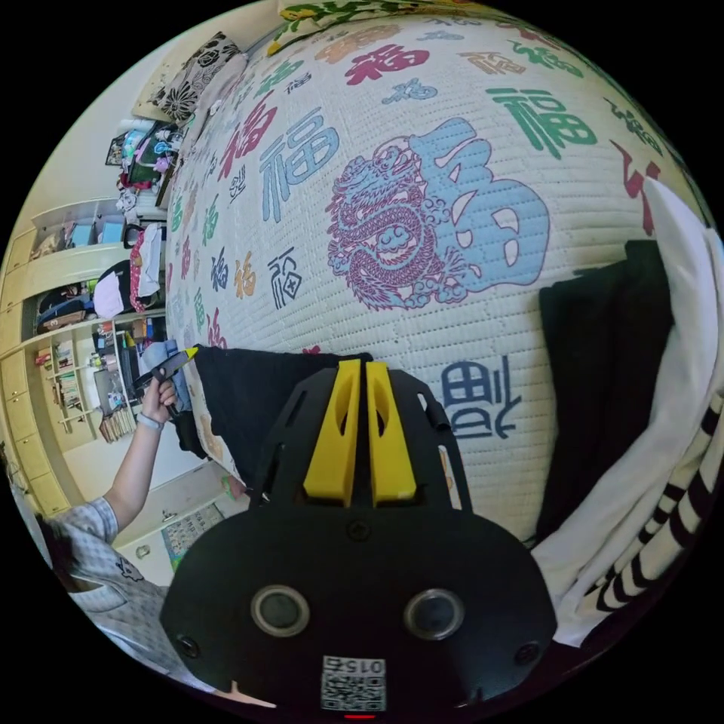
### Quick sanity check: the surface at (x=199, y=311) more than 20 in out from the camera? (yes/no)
no

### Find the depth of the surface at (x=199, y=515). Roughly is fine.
122 cm

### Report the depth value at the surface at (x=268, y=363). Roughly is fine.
23 cm

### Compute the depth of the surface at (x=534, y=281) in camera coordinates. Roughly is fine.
10 cm

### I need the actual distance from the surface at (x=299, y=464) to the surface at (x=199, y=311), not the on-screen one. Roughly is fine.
45 cm

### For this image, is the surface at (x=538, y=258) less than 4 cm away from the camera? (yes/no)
no

